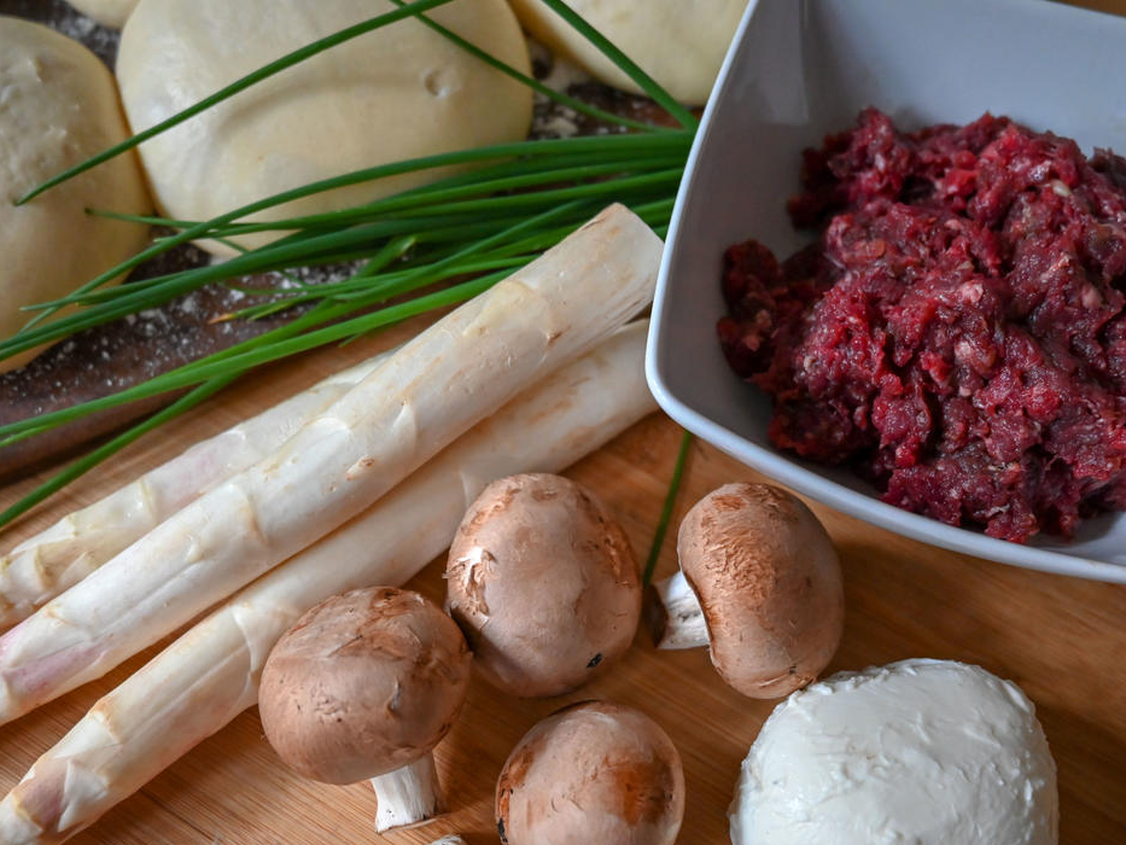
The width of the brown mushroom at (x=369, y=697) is 3.9 cm.
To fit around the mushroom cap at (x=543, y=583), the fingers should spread 3.8 cm.
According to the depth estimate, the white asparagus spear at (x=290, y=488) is 27.5 cm from the camera.
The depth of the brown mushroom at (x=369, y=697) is 24.5 cm.
